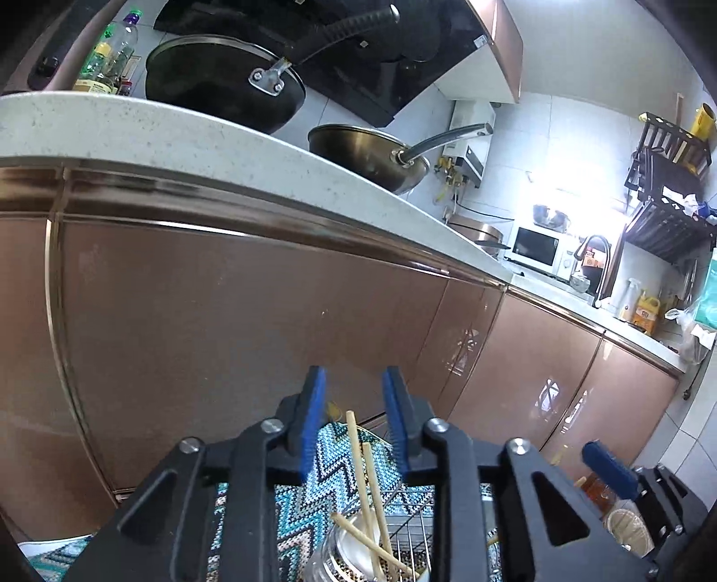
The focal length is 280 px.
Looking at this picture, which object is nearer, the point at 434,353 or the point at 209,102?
the point at 209,102

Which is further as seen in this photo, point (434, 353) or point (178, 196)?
point (434, 353)

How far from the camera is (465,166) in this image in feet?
4.123

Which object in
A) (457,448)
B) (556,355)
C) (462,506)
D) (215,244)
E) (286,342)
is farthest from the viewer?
(556,355)

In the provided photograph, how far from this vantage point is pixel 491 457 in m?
0.069

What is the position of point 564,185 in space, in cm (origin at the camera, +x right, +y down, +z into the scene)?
(123.7, -68.2, 116.0)

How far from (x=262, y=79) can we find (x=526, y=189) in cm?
161.4

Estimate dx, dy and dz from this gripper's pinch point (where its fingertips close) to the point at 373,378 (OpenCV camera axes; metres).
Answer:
(0.032, 0.094, 0.313)

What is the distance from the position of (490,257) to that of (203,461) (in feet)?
2.366

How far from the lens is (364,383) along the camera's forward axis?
432mm

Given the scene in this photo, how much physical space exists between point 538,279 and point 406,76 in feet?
4.014

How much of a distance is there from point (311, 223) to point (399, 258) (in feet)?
0.514

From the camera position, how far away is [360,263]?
0.312 m

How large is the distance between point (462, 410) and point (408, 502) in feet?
2.955

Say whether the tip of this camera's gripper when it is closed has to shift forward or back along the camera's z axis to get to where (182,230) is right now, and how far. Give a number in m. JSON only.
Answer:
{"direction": "forward", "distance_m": 0.034}

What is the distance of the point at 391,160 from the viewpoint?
53.9 centimetres

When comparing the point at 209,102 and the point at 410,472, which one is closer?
the point at 410,472

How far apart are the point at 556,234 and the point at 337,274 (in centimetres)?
149.3

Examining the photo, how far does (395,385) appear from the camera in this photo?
0.107 meters

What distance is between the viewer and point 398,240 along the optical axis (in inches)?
13.52

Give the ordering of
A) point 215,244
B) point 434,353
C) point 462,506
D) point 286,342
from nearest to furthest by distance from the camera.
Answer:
1. point 462,506
2. point 215,244
3. point 286,342
4. point 434,353

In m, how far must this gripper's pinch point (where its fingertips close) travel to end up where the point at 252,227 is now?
0.145

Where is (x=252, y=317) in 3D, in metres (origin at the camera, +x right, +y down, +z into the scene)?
(-0.092, 0.015, 0.238)

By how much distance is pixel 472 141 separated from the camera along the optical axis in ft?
3.941

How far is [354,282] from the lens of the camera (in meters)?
0.319

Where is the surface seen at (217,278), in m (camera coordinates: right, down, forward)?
(-0.109, -0.018, 0.200)

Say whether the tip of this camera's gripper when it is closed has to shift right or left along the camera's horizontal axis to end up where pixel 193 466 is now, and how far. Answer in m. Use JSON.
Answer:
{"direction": "left", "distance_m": 0.046}
